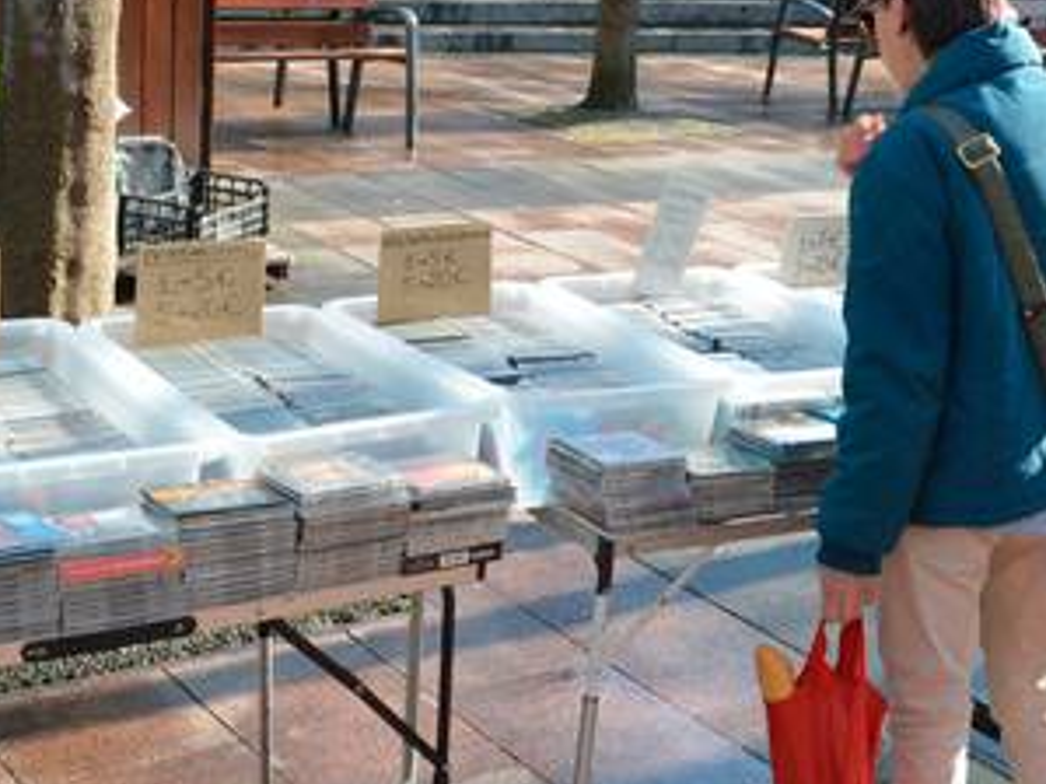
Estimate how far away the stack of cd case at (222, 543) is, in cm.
317.6
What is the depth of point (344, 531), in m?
3.27
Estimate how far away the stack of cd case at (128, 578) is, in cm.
308.4
